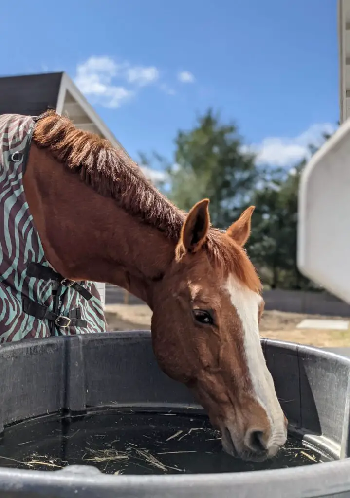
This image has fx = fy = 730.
**How much distance separates the camera from the point at (84,211) in meters? A rough figure will do.**
2.4

**What's the depth to the chestnut horse at (162,275) in meters? A rough figure will do.**
2.3

**Say the depth of the point at (209,352). Use meters. A rough figure will do.**
2.1

**What's the depth to the point at (115,268) in meters? A rough figure will do.**
2.5

**distance from camera to the point at (29,292) in meters? A rough figure will do.**
2.4

**How far apart are the point at (84,211) and the chestnut horse at (162,275) in real space, point to point in meters? A rough figure will do.**
0.3

